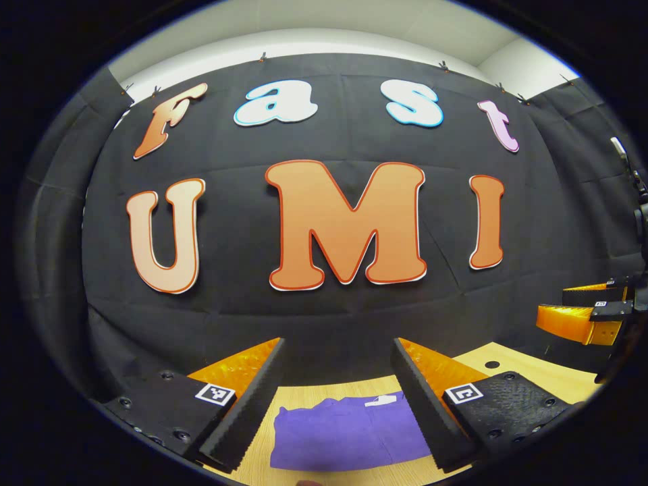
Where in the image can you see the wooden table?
(511, 361)

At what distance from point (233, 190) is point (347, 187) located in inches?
10.45

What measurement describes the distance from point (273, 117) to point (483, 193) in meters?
0.610

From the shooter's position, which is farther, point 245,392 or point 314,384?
point 314,384

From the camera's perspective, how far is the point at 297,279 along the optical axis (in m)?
0.469

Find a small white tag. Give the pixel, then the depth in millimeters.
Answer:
[381,401], 430 millimeters

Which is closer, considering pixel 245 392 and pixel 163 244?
pixel 245 392

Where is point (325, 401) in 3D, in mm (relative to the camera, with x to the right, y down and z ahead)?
(-4, 509, 458)

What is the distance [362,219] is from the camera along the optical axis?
1.522 ft

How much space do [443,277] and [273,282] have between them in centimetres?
42.0

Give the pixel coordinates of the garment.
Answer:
(346, 433)

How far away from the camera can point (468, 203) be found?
0.470 metres

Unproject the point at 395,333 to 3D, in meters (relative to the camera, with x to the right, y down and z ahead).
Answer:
(0.183, 0.267, 0.496)

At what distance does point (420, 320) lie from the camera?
1.631ft

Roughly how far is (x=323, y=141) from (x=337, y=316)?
1.551ft

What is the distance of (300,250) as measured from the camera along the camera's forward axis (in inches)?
18.36

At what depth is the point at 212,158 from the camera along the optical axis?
18.28 inches

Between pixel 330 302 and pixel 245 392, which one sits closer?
pixel 245 392

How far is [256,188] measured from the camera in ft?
1.524

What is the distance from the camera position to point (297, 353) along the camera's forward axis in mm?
490
